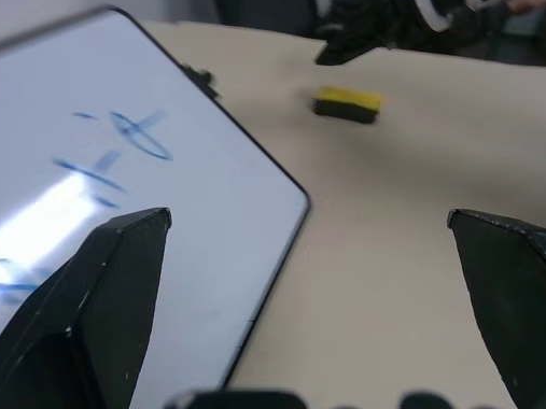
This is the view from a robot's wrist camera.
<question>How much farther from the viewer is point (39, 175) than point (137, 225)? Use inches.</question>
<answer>4.9 in</answer>
